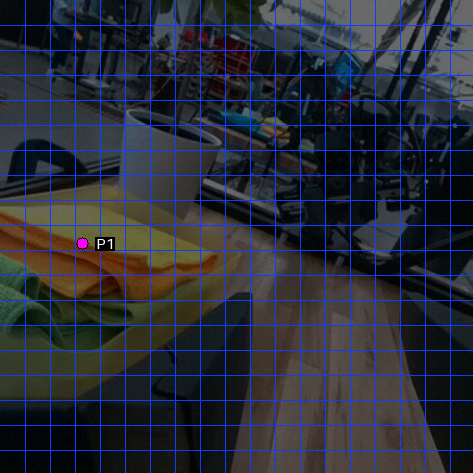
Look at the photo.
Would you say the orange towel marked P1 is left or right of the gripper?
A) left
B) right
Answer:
A
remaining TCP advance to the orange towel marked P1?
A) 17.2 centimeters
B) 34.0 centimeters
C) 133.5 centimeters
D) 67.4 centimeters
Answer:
A
